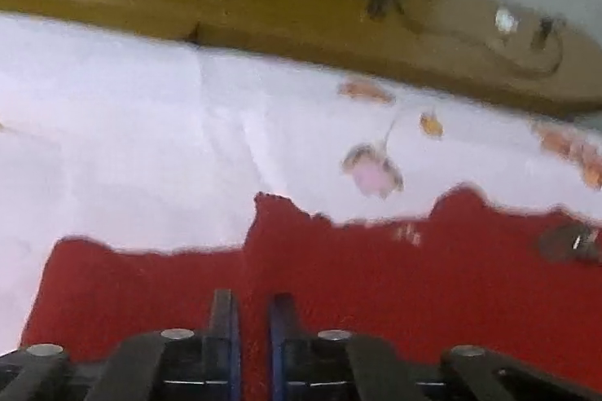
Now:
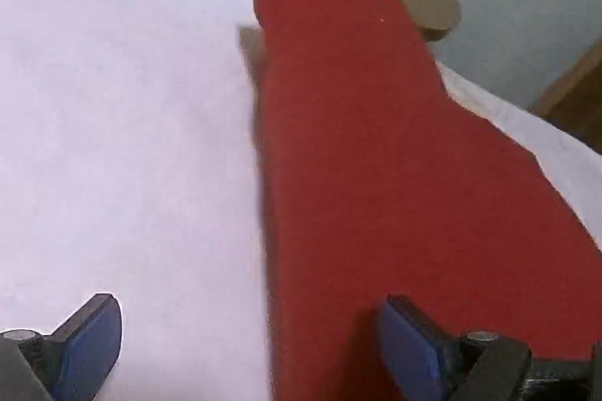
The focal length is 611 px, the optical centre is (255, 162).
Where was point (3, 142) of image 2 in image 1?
out of view
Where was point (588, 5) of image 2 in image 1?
out of view
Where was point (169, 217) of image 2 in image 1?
out of view
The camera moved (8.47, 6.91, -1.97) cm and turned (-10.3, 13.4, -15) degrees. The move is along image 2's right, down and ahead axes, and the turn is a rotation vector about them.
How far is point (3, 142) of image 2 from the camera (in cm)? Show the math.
Same point in image 1: out of view, so can't triangulate
Depth ≈ 17.4 cm
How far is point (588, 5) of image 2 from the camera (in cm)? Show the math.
Same point in image 1: out of view, so can't triangulate
Depth ≈ 123.6 cm
